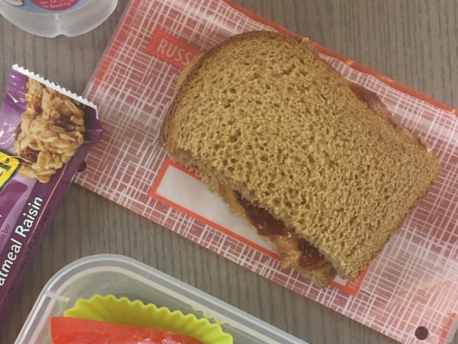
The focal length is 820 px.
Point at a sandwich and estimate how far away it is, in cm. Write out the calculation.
Pixel: (297, 153)
Opposite edges: (188, 66), (396, 229)
Span in pixels = √((396 − 188)² + (229 − 66)²) = 264 px
Actual span ≈ 10.8 cm
Distance = focal length × actual span ÷ span in pixels = 820 × 10.8 ÷ 264 = 33.5 cm
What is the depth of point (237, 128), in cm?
32.9
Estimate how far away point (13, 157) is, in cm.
33.8
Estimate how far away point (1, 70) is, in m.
0.35
